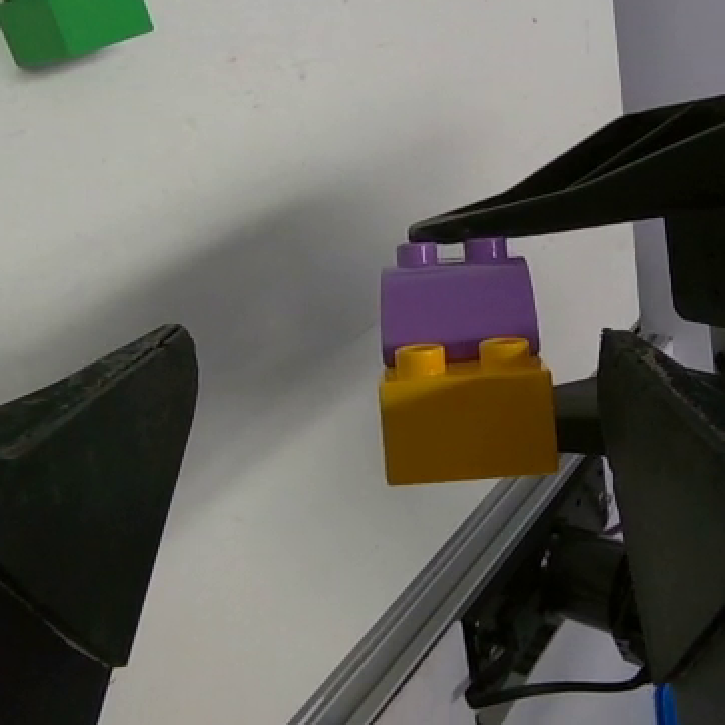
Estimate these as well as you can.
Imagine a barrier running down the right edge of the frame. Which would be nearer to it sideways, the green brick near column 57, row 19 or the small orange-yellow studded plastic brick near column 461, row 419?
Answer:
the small orange-yellow studded plastic brick
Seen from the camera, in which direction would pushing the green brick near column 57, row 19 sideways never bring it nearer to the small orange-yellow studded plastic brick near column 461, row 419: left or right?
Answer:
left
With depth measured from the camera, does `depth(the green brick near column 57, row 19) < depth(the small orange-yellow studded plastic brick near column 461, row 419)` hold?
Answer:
no
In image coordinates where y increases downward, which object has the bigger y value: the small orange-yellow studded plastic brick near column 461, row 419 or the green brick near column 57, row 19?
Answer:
the small orange-yellow studded plastic brick
